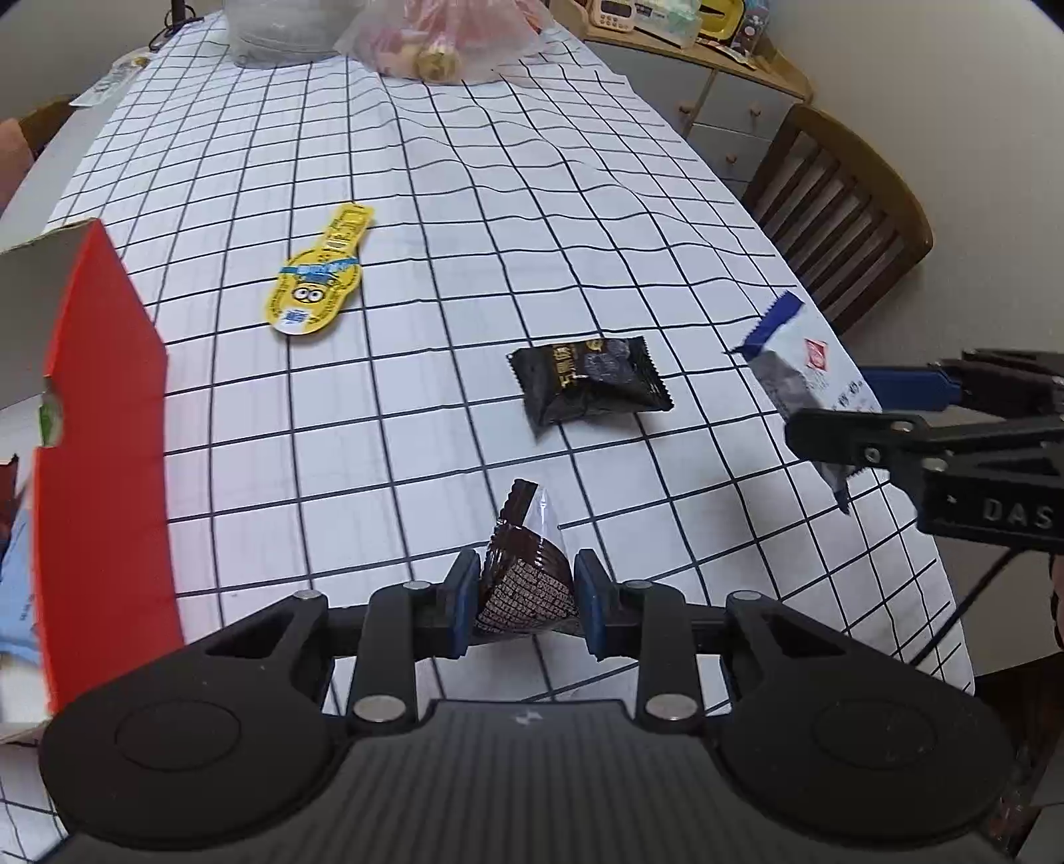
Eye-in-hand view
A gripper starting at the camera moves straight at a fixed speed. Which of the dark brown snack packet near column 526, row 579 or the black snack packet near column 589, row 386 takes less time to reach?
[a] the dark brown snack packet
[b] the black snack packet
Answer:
[a] the dark brown snack packet
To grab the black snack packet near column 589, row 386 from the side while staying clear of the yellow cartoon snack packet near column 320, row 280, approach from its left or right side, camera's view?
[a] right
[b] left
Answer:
[a] right
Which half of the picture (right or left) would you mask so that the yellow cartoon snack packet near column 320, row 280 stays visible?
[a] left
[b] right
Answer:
[b] right
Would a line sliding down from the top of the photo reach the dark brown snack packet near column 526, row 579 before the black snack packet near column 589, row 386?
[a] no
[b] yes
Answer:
[a] no
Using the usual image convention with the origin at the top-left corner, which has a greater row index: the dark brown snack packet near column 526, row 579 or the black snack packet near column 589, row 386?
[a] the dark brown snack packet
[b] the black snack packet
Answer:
[a] the dark brown snack packet
